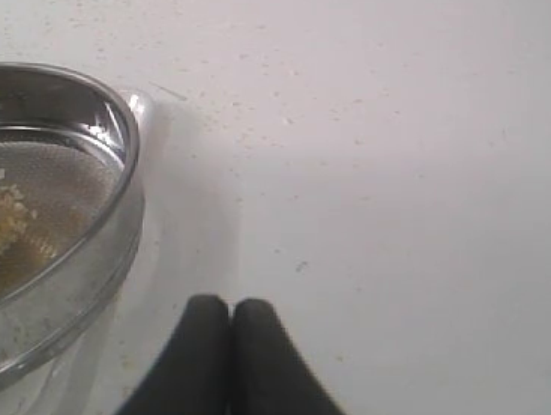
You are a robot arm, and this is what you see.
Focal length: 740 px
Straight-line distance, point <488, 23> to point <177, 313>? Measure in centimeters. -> Approx. 34.2 cm
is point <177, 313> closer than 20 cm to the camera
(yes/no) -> No
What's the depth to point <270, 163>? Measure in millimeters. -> Approx. 435 mm
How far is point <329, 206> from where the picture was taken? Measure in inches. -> Approx. 15.9 in
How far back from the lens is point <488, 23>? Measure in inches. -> Approx. 21.8 in
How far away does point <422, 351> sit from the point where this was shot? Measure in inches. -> Approx. 13.1 in
